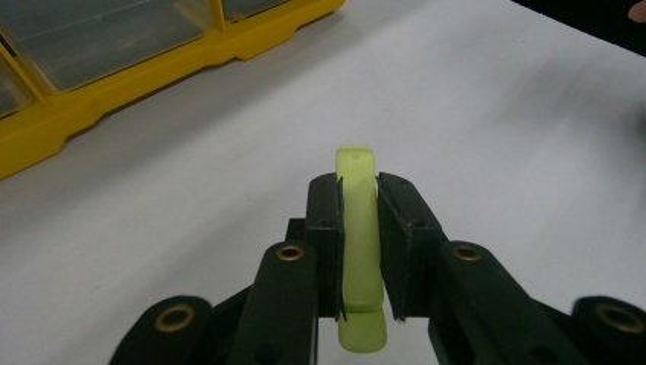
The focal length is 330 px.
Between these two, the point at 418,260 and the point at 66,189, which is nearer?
the point at 418,260

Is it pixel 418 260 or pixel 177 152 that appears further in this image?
pixel 177 152

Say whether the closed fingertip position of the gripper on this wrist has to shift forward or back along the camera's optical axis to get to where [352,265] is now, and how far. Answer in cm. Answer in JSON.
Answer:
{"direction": "back", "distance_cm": 2.7}

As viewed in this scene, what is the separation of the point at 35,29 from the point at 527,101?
33.0 cm

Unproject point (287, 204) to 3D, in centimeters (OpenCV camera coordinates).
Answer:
(-2.1, 1.3, 19.4)

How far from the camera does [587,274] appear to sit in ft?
0.61

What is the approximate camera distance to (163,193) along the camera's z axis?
191mm

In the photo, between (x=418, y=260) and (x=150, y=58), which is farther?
(x=150, y=58)

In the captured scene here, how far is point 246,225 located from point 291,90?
11.7cm

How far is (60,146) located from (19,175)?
26 mm

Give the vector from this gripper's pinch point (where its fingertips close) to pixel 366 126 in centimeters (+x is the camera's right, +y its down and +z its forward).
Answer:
(2.1, -4.7, 12.3)

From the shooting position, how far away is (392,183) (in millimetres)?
94

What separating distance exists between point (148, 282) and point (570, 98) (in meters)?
0.34

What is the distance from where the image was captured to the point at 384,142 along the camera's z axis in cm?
23.0

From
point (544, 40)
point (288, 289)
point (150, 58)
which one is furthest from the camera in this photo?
point (544, 40)

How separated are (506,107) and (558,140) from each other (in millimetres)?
45

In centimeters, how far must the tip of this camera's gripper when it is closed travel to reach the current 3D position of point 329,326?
7.3

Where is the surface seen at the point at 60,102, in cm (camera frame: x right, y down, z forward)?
(-15.1, -4.6, 18.8)

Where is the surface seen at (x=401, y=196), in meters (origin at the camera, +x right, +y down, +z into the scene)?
(0.020, 0.004, 0.086)

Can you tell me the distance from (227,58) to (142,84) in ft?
0.21

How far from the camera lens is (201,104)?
235 mm

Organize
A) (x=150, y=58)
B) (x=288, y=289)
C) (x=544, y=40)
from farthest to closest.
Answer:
(x=544, y=40), (x=150, y=58), (x=288, y=289)

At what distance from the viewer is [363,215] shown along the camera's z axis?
0.09m

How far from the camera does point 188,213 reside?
185 millimetres

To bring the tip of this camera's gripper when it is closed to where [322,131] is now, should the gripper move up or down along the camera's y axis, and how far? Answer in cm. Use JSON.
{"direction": "up", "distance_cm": 4.3}

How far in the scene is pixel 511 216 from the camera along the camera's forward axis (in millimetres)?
203

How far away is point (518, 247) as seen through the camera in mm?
192
